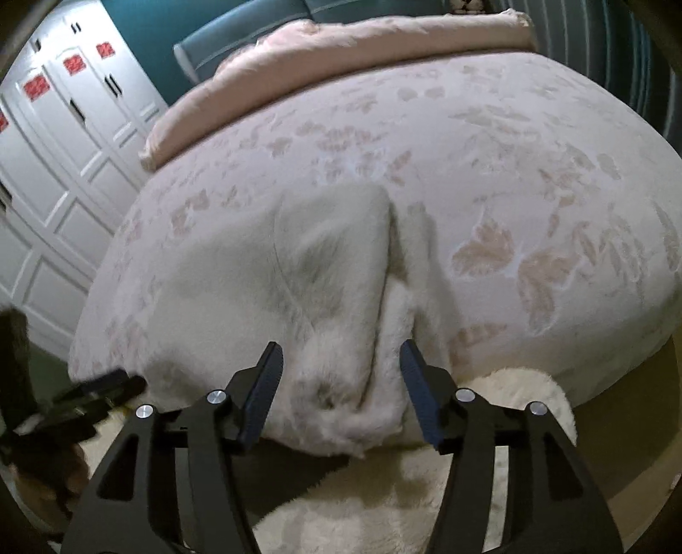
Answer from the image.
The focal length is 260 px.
Q1. Looking at this photo, is the spot at pixel column 160, row 142 farther from the camera than the spot at pixel column 287, row 401? Return a boolean.
A1. True

Q2. Could you estimate how far the spot at pixel column 328, row 59 is from the camera?
A2. Around 0.619 m.

Q3. Is the spot at pixel column 255, row 258 farther from the camera than the spot at pixel column 350, row 345? Return a boolean.
A3. True

Q4. Nearer to camera: the spot at pixel column 171, row 229, or the spot at pixel column 390, row 309?
A4. The spot at pixel column 390, row 309 is the nearer one.

